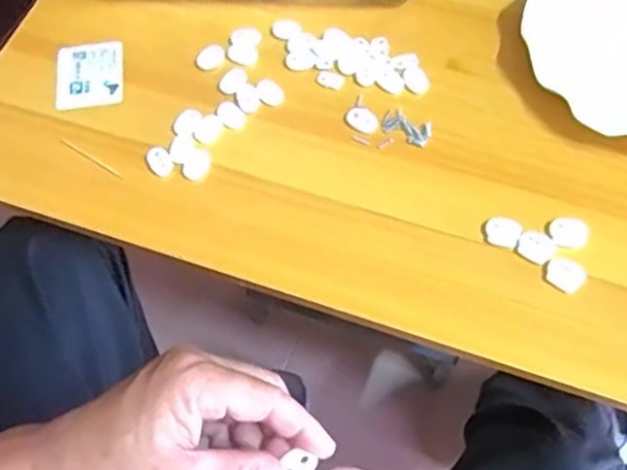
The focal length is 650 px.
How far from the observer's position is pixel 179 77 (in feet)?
1.632

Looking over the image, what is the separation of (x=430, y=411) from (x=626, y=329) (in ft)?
1.605

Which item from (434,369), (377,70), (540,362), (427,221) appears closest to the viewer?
(540,362)

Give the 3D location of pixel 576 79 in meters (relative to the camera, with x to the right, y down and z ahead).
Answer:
(0.185, -0.110, 0.460)

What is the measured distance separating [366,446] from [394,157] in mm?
519

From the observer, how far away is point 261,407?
321 millimetres

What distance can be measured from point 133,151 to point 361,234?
17.8 cm

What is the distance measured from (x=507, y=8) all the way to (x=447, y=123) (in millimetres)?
125

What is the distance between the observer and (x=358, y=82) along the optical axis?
490 millimetres

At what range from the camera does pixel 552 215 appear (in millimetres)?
436

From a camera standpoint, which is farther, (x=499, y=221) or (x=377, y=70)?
(x=377, y=70)

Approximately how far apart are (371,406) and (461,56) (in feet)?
1.722

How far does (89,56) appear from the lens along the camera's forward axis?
51.0 centimetres

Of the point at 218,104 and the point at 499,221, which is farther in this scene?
the point at 218,104

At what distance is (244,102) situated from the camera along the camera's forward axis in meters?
0.484

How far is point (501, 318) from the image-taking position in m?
0.413

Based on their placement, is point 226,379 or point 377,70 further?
point 377,70

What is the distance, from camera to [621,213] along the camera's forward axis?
1.451 ft

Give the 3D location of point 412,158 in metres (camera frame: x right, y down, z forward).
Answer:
(0.069, -0.054, 0.460)

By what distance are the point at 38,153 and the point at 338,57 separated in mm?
232

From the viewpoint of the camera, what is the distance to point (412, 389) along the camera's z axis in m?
0.869

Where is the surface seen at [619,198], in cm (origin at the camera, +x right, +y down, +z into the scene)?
(21.0, -2.5, 44.7)

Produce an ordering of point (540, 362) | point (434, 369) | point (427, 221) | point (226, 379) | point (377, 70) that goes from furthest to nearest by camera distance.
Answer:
point (434, 369) → point (377, 70) → point (427, 221) → point (540, 362) → point (226, 379)
